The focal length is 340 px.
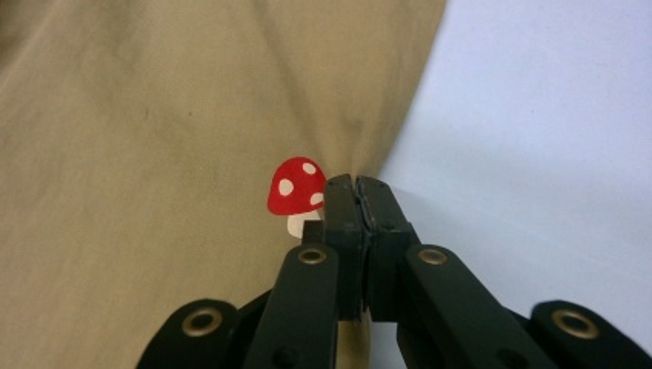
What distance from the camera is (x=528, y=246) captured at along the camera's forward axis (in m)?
0.12

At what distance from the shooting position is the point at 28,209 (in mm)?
112

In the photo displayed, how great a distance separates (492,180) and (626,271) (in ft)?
0.18

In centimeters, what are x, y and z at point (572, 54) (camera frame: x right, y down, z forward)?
(11.2, -5.9, 15.0)

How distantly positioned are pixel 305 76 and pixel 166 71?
61 mm

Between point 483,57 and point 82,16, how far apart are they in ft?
0.60

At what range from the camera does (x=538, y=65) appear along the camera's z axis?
148 millimetres

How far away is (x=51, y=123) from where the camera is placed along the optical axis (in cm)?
13.0

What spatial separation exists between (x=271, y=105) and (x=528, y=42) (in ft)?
0.40

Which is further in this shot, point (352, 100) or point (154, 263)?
point (352, 100)

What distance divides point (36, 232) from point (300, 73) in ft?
0.35

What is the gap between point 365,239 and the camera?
0.263 feet

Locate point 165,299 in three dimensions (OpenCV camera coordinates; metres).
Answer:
(-0.047, 0.034, 0.098)

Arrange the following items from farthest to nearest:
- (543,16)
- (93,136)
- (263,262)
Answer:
(543,16), (93,136), (263,262)

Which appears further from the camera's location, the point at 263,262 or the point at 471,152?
the point at 471,152

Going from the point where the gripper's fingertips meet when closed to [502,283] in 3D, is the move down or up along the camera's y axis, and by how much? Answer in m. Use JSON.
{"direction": "down", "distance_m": 0.028}

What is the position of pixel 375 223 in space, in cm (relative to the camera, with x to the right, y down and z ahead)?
(1.2, 0.9, 7.8)

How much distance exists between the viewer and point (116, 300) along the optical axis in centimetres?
9.8

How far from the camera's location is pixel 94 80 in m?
0.14

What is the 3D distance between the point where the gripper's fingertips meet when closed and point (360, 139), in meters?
0.02

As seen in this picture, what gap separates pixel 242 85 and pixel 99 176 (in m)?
0.06

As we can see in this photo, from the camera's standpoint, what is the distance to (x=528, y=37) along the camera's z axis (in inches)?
6.02

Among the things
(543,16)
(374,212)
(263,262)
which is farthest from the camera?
(543,16)

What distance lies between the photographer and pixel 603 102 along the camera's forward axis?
14.2cm

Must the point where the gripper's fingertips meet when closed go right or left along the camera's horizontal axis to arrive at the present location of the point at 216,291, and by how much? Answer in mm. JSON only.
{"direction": "left", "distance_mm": 41}

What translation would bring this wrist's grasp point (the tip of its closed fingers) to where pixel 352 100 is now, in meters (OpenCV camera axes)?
(0.002, -0.039, 0.017)
